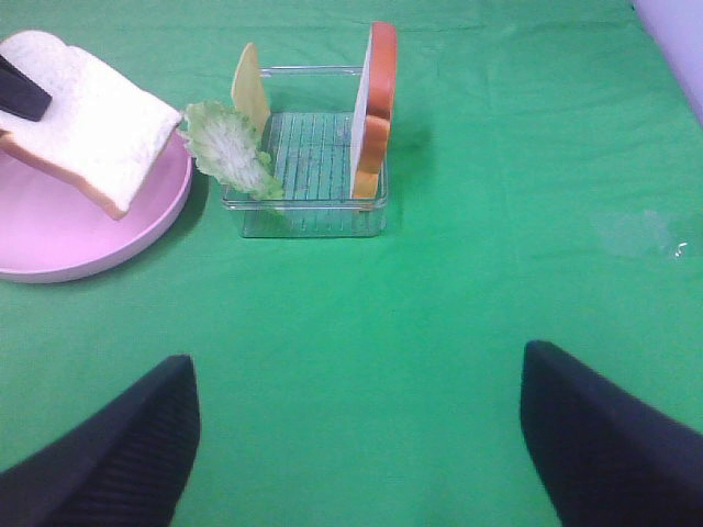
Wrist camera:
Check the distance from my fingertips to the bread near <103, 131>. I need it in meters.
around 0.362 meters
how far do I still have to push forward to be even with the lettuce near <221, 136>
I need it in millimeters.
around 349 millimeters
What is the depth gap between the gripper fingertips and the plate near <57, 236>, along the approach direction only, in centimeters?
around 33.6 centimeters
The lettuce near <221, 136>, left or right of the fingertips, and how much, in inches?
left: 3.9 inches
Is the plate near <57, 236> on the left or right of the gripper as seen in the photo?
left
